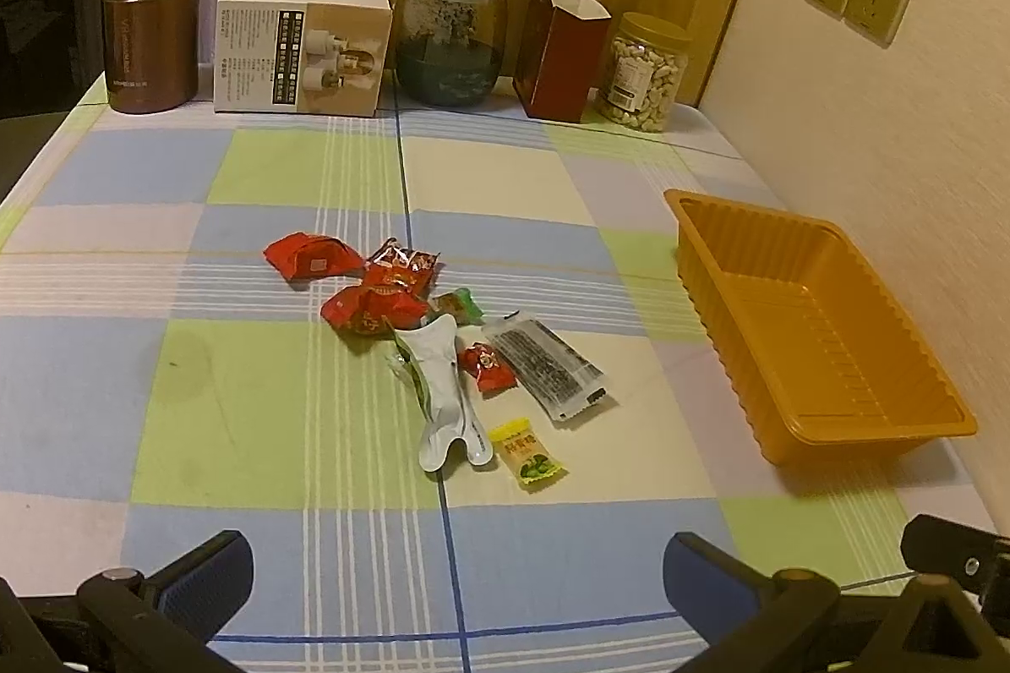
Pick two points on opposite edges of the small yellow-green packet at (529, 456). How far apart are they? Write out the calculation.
Actual size ≈ 4.3 cm
Edge pixels: (507, 422), (545, 480)
Size in pixels = √((545 - 507)² + (480 - 422)²) = 69 px
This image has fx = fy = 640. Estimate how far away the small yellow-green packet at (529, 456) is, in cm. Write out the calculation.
Distance = focal length × actual size / size in pixels = 640 × 4.3 / 69 = 39.9 cm
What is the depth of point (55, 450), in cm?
32.4
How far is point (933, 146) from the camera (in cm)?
45.7
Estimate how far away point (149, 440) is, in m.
0.343
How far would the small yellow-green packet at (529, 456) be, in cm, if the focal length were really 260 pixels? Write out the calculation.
Distance = focal length × actual size / size in pixels = 260 × 4.3 / 69 = 16.2 cm
